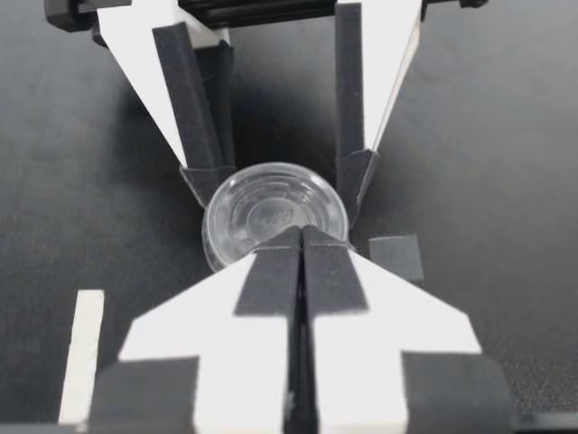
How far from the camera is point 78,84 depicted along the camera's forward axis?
22.7 cm

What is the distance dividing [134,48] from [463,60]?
0.148 m

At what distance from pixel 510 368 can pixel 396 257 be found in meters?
0.053

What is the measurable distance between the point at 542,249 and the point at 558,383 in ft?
0.160

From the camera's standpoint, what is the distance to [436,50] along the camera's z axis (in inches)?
9.97

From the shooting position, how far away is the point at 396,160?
22.4 cm

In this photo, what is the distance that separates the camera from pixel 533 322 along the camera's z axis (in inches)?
7.85

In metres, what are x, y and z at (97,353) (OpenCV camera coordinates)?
(-0.065, 0.044, 0.179)

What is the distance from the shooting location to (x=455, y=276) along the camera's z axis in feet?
0.671

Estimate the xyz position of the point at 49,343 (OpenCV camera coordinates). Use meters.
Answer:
(-0.081, 0.040, 0.180)

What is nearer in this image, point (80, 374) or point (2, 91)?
point (80, 374)

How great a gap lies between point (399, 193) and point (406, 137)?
0.086ft

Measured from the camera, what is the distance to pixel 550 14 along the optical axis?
27.1 cm

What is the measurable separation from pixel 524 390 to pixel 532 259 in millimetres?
48

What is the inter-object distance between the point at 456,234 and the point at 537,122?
0.068m

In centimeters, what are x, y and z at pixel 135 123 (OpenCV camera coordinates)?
(-6.6, -3.5, 22.1)

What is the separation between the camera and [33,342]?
0.180m

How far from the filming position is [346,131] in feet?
0.525

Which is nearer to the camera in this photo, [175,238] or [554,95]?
[175,238]

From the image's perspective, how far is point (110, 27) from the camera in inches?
6.45
